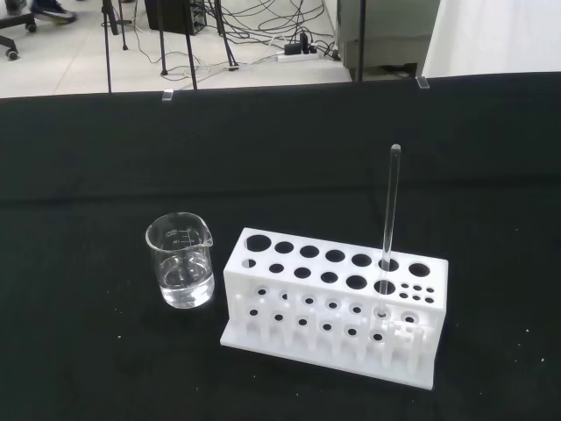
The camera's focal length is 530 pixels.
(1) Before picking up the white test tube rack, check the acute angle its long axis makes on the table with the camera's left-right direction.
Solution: around 16°
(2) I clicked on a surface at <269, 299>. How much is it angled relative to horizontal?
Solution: around 73°
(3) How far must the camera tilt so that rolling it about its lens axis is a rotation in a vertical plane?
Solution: around 41°
